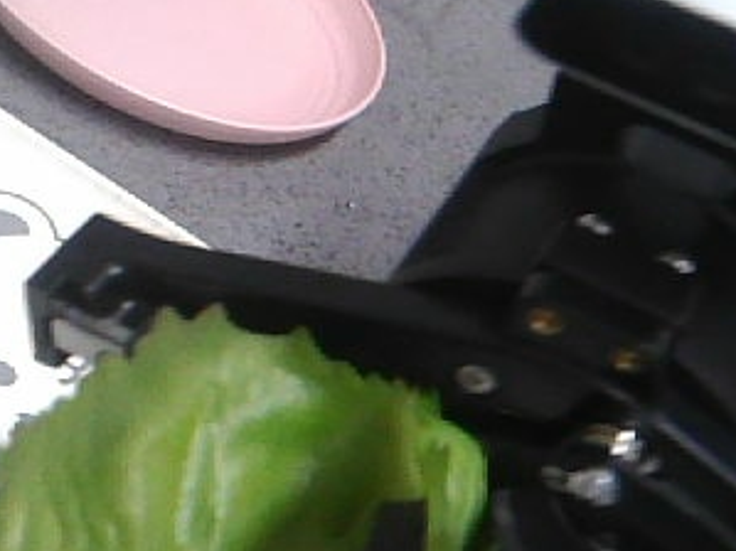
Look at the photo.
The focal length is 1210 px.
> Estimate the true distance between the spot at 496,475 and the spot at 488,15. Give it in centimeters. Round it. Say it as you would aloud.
Fifty-seven centimetres.
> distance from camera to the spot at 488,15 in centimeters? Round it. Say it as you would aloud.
Seventy-one centimetres.
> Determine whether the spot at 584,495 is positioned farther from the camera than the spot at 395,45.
No.
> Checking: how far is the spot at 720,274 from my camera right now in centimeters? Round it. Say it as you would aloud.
Eighteen centimetres.
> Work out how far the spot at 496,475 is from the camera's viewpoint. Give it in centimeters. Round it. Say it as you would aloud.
Eighteen centimetres.
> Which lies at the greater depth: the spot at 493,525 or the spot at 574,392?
The spot at 574,392.
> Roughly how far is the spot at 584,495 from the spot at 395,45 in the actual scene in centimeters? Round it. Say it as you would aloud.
Forty-nine centimetres.
